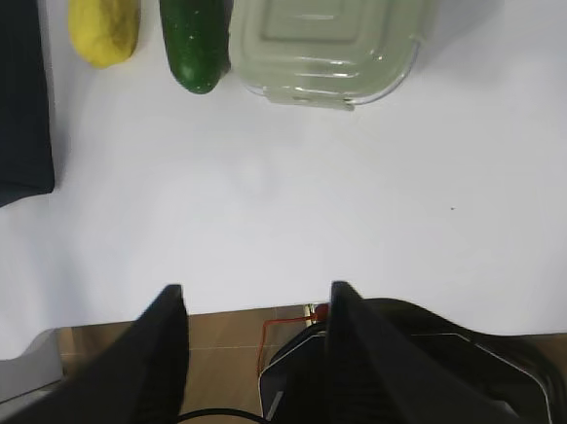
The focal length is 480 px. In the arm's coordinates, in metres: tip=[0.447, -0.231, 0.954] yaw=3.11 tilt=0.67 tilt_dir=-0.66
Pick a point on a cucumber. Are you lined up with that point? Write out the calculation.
Cucumber: pixel (194, 43)
Where the gripper would land if it went straight down: (417, 244)
Error right in the picture: about -0.130 m
Error up in the picture: about 0.125 m
Picture right, in the arm's axes = (cos(yaw), sin(yaw)) = (cos(3.11), sin(3.11)) = (-1.000, 0.032)
Picture up, in the arm's axes = (-sin(yaw), cos(yaw)) = (-0.032, -1.000)
Move = error right * picture right + error up * picture up = -0.130 * (-1.000, 0.032) + 0.125 * (-0.032, -1.000) = (0.126, -0.129) m
Goal = tip + move = (0.447, -0.231) + (0.126, -0.129) = (0.573, -0.360) m
Distance to move = sqrt(0.126^2 + (-0.129)^2) = 0.180 m
Lined up (within 0.02 m)? 0.180 >= 0.02, so no
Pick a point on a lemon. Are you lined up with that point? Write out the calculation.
Lemon: pixel (103, 31)
Where the gripper would land if it went straight down: (417, 244)
Error right in the picture: about -0.217 m
Error up in the picture: about 0.147 m
Picture right, in the arm's axes = (cos(yaw), sin(yaw)) = (cos(3.11), sin(3.11)) = (-1.000, 0.032)
Picture up, in the arm's axes = (-sin(yaw), cos(yaw)) = (-0.032, -1.000)
Move = error right * picture right + error up * picture up = -0.217 * (-1.000, 0.032) + 0.147 * (-0.032, -1.000) = (0.212, -0.154) m
Goal = tip + move = (0.447, -0.231) + (0.212, -0.154) = (0.659, -0.385) m
Distance to move = sqrt(0.212^2 + (-0.154)^2) = 0.262 m
Lined up (within 0.02 m)? 0.262 >= 0.02, so no
